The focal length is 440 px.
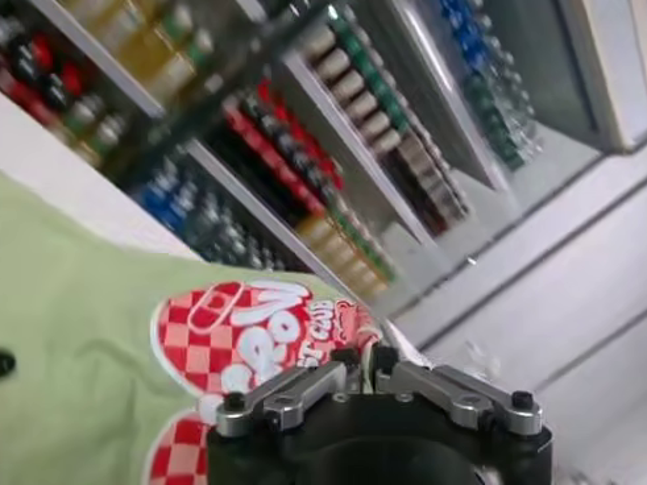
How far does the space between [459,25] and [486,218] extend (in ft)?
2.24

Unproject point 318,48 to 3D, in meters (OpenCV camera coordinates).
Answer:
(-0.013, -0.537, 1.210)

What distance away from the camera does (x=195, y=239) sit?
1.32 m

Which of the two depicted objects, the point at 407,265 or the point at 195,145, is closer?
the point at 195,145

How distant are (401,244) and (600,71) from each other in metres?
0.91

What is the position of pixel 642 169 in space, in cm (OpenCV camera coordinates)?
(194.3, -44.5, 256.7)

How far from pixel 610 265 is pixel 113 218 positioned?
3241 mm

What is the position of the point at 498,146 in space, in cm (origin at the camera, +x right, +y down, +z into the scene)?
(65.0, -35.3, 158.9)

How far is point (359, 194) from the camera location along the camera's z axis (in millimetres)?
1813

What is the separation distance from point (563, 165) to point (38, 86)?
5.507ft

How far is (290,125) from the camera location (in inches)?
51.03

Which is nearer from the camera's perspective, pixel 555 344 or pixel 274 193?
pixel 274 193

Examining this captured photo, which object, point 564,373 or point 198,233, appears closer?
point 198,233

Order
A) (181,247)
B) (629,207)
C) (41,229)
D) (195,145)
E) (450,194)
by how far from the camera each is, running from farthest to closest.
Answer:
(629,207)
(450,194)
(195,145)
(181,247)
(41,229)

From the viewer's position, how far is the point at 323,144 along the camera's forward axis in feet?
5.33

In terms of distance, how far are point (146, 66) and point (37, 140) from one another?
78.0 centimetres

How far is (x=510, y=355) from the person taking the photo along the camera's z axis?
3.04 metres

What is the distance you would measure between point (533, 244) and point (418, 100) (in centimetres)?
148.1

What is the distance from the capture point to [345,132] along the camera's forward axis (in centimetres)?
130.8

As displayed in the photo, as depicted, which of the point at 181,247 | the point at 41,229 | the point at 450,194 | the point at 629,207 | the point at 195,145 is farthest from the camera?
the point at 629,207

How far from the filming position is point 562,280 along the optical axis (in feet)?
9.27

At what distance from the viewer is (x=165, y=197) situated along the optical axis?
125.8cm

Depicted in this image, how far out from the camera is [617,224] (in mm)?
2714
